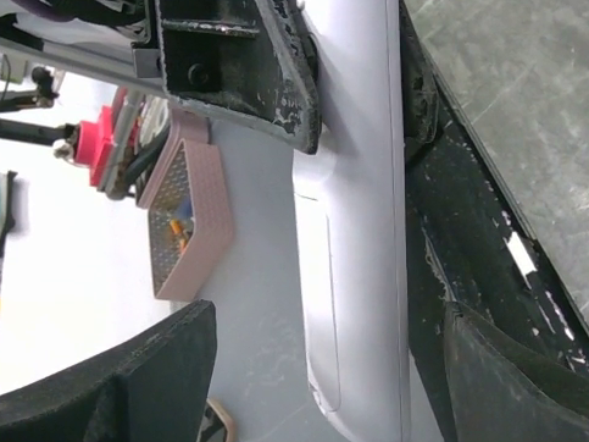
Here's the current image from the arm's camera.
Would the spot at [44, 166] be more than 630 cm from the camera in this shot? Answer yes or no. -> no
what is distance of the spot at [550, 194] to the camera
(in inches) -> 11.9 in
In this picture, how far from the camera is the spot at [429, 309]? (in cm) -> 36.7 cm
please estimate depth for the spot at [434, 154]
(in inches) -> 15.4 in
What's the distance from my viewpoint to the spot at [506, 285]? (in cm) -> 32.0 cm
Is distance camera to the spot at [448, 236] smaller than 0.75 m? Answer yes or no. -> yes
